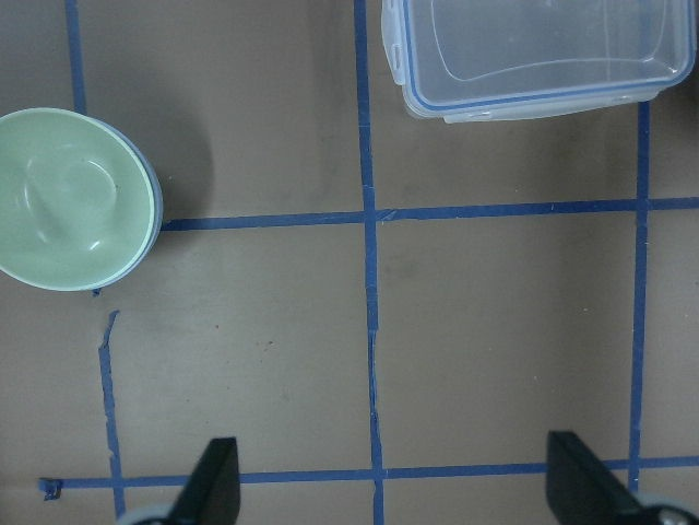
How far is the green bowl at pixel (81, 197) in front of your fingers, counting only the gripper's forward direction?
11.2 in
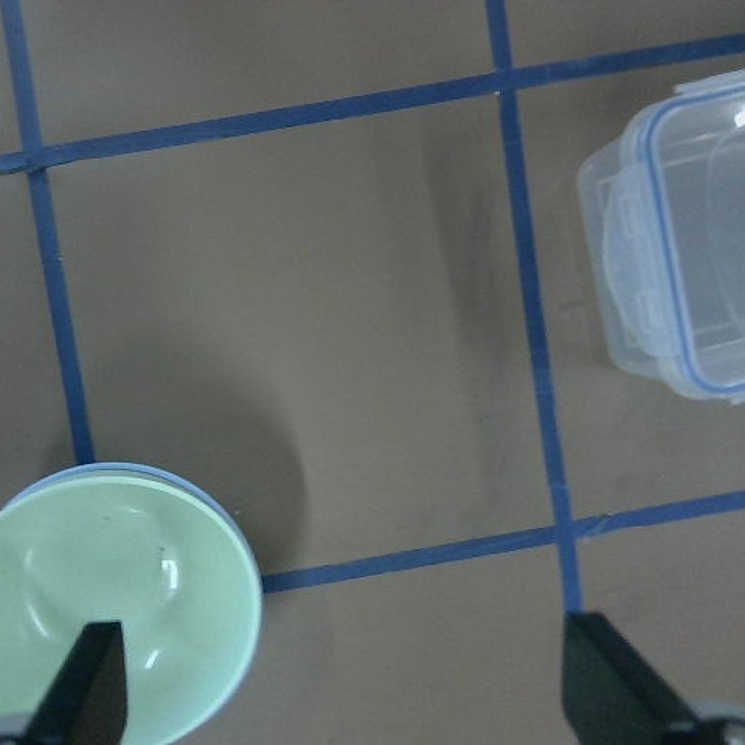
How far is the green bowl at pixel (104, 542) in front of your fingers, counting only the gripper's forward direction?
7.9 in
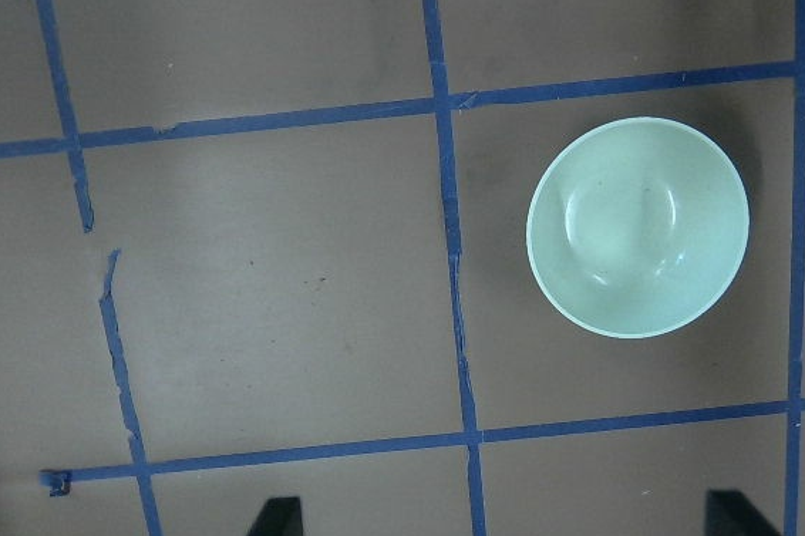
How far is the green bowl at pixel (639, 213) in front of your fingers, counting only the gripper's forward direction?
11.9 in
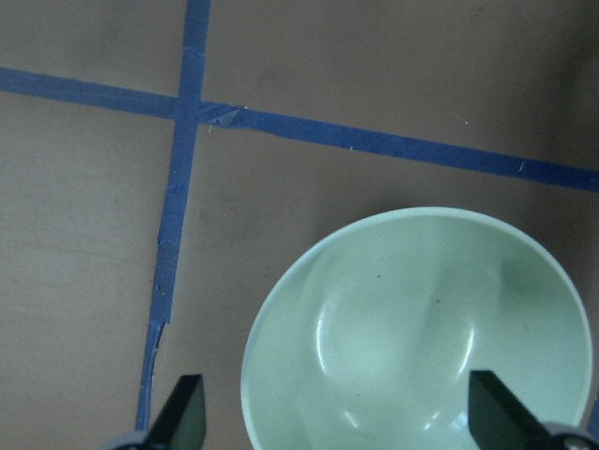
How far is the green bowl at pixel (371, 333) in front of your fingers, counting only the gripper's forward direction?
2.2 in
